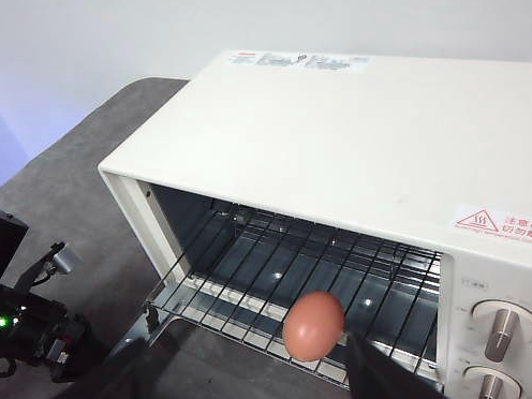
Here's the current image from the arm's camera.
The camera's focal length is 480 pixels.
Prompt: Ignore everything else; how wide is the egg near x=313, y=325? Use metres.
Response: Around 0.044 metres.

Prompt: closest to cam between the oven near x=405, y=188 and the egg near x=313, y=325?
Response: The oven.

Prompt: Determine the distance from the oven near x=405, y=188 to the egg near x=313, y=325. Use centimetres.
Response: Around 12.7 centimetres.

